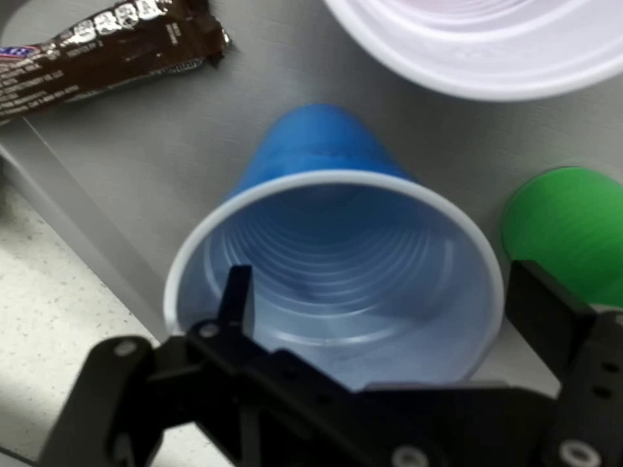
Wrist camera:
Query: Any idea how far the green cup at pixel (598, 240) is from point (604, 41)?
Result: 3.9 inches
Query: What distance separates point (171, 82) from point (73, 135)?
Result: 2.3 inches
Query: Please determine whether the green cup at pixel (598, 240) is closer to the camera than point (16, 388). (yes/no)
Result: yes
